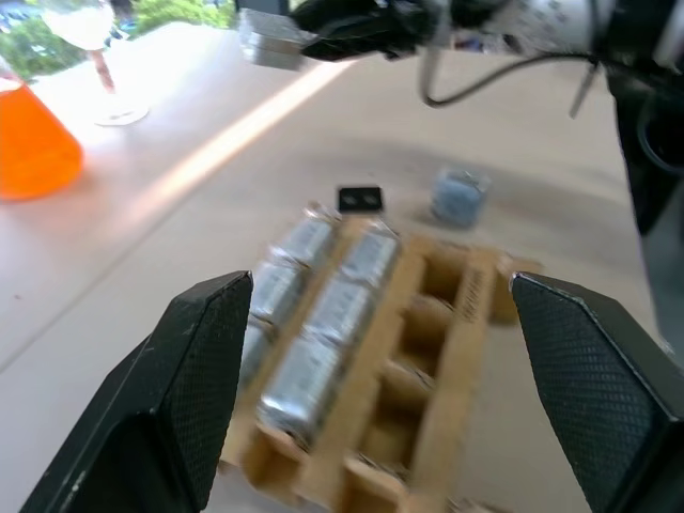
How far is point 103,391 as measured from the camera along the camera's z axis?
0.202 feet

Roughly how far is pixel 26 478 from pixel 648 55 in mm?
445

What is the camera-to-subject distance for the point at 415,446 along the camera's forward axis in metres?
0.215

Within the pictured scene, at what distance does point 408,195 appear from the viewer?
0.373 metres

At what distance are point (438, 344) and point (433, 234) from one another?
118 mm

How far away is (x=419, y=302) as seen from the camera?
0.787 ft

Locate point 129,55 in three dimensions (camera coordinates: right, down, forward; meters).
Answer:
(-0.325, -0.313, 0.631)

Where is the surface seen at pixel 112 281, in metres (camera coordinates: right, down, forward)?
(-0.166, 0.016, 0.301)

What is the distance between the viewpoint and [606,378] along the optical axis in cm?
6.7

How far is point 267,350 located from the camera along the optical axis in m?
0.223

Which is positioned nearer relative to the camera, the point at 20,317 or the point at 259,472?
the point at 259,472

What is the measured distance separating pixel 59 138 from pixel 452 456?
404mm

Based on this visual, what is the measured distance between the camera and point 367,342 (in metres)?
0.227

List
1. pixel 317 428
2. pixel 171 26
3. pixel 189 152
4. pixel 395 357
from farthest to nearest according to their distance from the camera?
pixel 171 26
pixel 189 152
pixel 395 357
pixel 317 428

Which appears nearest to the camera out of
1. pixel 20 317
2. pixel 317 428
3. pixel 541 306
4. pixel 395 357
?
pixel 541 306

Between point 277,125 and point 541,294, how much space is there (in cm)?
42.6

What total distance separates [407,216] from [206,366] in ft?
0.971

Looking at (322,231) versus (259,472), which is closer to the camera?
(259,472)

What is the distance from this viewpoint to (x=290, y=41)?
298 millimetres

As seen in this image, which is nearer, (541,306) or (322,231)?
(541,306)

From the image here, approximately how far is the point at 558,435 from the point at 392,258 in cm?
18.7

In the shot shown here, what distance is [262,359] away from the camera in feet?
0.717

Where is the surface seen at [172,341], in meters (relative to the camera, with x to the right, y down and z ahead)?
(-0.028, 0.013, 0.068)
